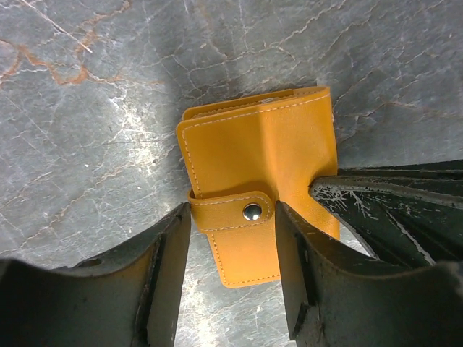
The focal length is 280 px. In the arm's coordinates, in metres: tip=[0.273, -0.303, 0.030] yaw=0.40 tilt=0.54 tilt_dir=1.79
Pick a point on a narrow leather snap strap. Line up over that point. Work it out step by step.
Narrow leather snap strap: at (231, 211)
Where the gripper would land: (232, 211)
Error right in the picture ≈ 0.000 m
Error up in the picture ≈ 0.002 m
Picture right, in the arm's axes = (cos(yaw), sin(yaw)) = (cos(0.40), sin(0.40)) = (0.921, 0.389)
Picture up, in the arm's axes = (-sin(yaw), cos(yaw)) = (-0.389, 0.921)
Move = error right × picture right + error up × picture up = 0.000 × (0.921, 0.389) + 0.002 × (-0.389, 0.921) = (-0.001, 0.002) m
Target = tip + move = (0.273, -0.303) + (-0.001, 0.002) = (0.272, -0.301) m
Length of the move = √((-0.001)² + 0.002²) = 0.002 m
Lined up already (within 0.02 m)? 0.002 < 0.02, so yes
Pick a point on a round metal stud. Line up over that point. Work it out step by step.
Round metal stud: at (252, 211)
Where the gripper would land: (232, 211)
Error right in the picture ≈ 0.010 m
Error up in the picture ≈ 0.003 m
Picture right, in the arm's axes = (cos(yaw), sin(yaw)) = (cos(0.40), sin(0.40)) = (0.921, 0.389)
Picture up, in the arm's axes = (-sin(yaw), cos(yaw)) = (-0.389, 0.921)
Move = error right × picture right + error up × picture up = 0.010 × (0.921, 0.389) + 0.003 × (-0.389, 0.921) = (0.008, 0.007) m
Target = tip + move = (0.273, -0.303) + (0.008, 0.007) = (0.281, -0.296) m
Length of the move = √(0.008² + 0.007²) = 0.011 m
Lined up already (within 0.02 m)? 0.011 < 0.02, so yes
